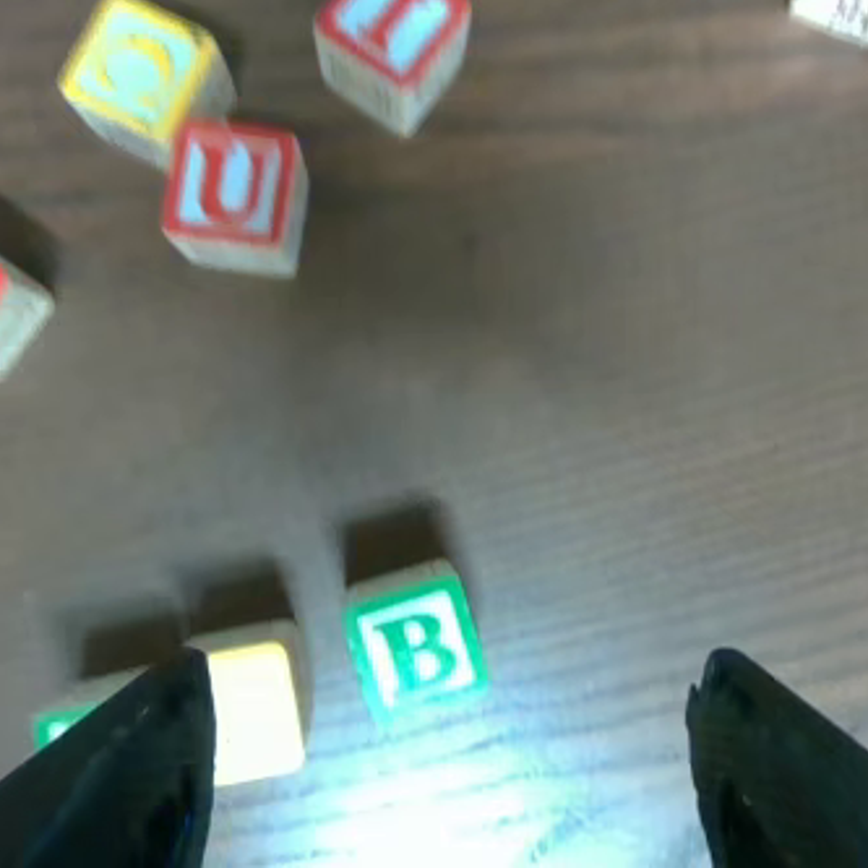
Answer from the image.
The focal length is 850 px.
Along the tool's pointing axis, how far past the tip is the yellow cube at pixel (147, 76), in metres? ~0.152 metres
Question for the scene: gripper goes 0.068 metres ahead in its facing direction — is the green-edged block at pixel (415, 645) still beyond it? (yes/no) yes
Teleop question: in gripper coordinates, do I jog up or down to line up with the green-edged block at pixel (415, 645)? down
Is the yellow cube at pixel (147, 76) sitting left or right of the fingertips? left
